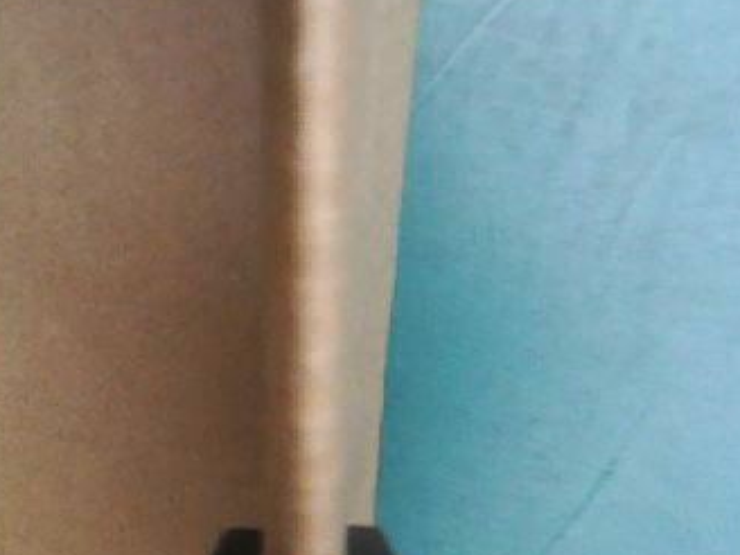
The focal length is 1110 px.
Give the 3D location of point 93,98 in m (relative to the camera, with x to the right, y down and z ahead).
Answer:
(-0.042, -0.027, 0.169)

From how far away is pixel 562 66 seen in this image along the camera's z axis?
209 millimetres

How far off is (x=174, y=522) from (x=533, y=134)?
9.6 cm

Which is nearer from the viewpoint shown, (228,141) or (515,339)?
(228,141)

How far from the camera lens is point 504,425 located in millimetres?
221

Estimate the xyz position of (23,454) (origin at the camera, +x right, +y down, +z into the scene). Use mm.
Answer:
(-59, 30, 185)

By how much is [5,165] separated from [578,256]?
0.106 m

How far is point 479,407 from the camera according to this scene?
0.221m

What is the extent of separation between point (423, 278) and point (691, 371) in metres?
0.054

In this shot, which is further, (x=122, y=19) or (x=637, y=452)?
(x=637, y=452)

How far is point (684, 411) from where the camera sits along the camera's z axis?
0.723ft

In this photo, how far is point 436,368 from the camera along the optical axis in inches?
8.64

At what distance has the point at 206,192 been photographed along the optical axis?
0.561 ft

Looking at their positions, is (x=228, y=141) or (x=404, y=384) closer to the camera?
(x=228, y=141)

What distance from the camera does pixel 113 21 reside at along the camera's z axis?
166 mm

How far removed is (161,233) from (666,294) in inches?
3.91

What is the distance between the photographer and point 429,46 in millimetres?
209

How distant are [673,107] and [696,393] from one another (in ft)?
0.180

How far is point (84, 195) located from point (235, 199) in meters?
0.024

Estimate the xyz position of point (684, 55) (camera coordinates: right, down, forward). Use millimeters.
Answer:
(56, -40, 209)

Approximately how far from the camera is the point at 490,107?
21.1 centimetres
